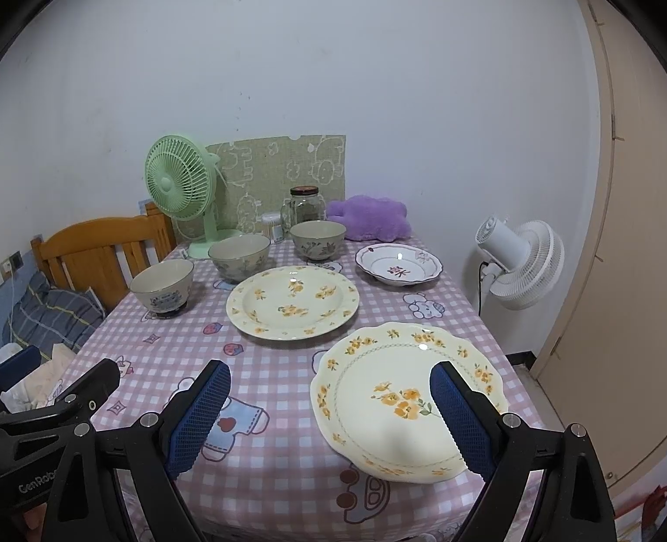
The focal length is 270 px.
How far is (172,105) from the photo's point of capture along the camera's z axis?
0.585 m

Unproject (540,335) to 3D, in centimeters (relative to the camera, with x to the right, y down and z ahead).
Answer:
(109.8, 31.8, 107.8)

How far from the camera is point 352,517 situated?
155 mm

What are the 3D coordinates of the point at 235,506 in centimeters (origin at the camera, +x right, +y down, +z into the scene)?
(-8.7, 20.8, 15.7)

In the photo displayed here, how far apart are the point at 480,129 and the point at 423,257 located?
498mm

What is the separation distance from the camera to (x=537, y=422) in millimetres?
213

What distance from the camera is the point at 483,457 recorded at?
0.190ft

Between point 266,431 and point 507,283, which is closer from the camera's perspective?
point 266,431

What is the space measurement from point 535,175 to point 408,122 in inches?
20.27

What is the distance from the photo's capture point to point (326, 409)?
0.238 m

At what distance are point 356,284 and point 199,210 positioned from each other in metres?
0.398

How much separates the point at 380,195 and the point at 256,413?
66.2cm

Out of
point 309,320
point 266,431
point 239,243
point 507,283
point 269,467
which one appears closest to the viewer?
point 269,467

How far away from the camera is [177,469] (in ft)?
0.178

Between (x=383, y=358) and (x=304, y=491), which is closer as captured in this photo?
(x=304, y=491)

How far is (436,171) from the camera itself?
0.723 m

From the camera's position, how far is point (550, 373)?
0.942 meters
